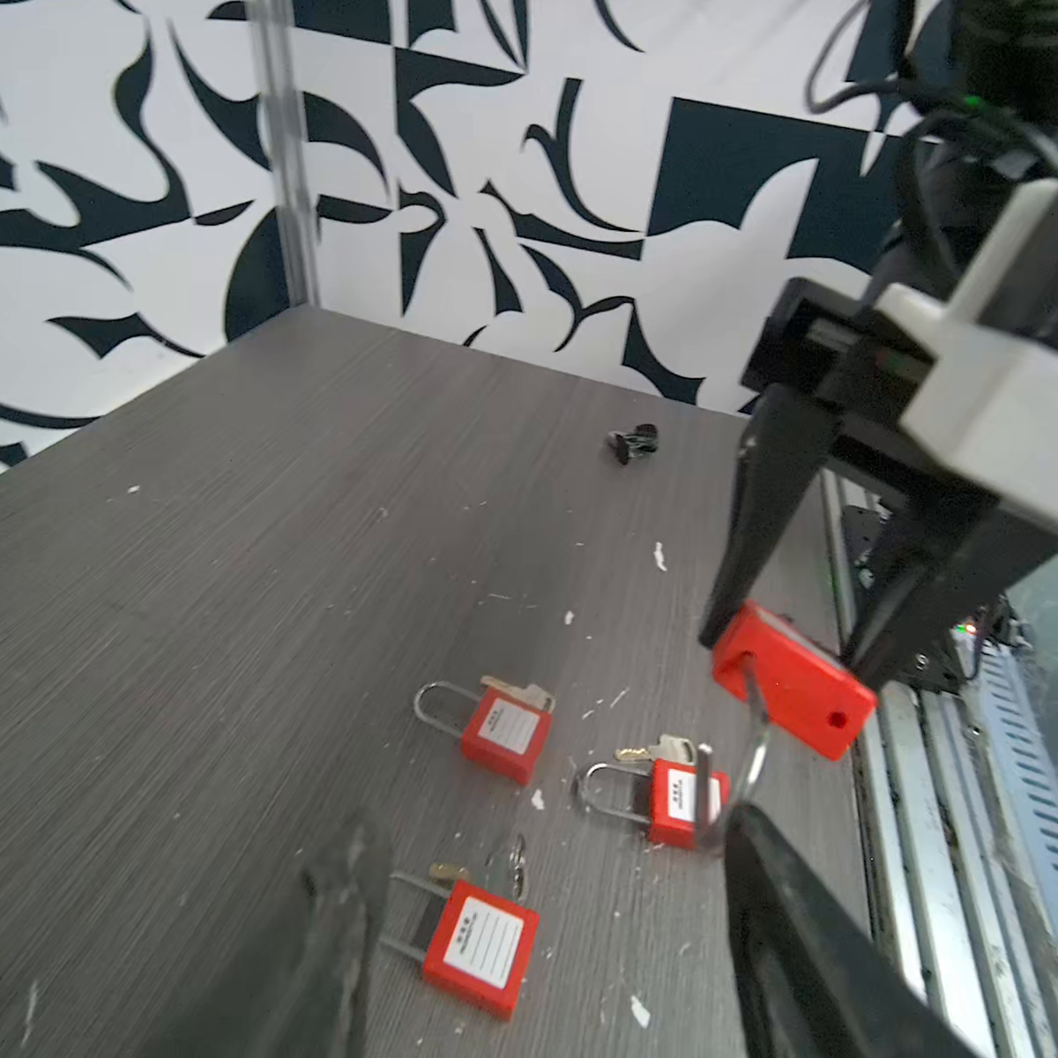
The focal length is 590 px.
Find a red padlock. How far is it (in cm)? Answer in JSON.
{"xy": [820, 703], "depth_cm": 15.7}
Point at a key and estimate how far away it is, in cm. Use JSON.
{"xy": [673, 747], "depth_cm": 38.9}
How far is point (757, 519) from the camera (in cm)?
17.4
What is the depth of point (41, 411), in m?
0.56
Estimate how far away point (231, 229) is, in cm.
73.1
